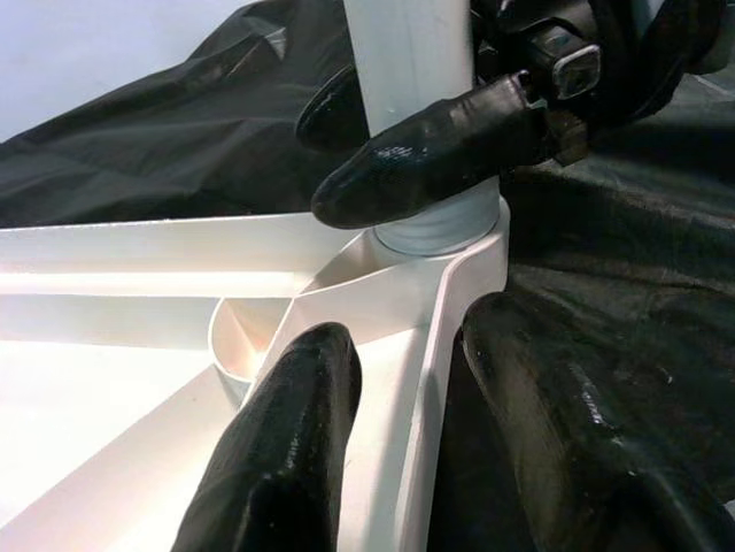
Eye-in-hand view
Operator: Which is closer to the camera if you compare the point at (428, 375) and the point at (213, 313)?
Robot: the point at (428, 375)
Operator: how far behind the point at (512, 386), depth-wise, is the point at (476, 262), in centimeters?
Robot: 8.0 cm
Operator: Where along the depth axis is the point at (683, 122), counting from the camera, in centimeters?
Robot: 21.7 cm
Operator: the camera and the point at (89, 342) less than 9 cm apart?
Robot: no
Operator: Range to the point at (643, 345), in centimeters?
Robot: 15.4 cm
Operator: The point at (213, 313) to the point at (89, 342), how far, in centimeters?
Robot: 8.1 cm
Operator: Tell me the distance between the point at (428, 375) and the point at (683, 122). (Unit: centimeters)
Robot: 19.0 cm
Operator: What distance is there between the point at (512, 386) and the point at (643, 345), in centimeters?
Robot: 10.3 cm
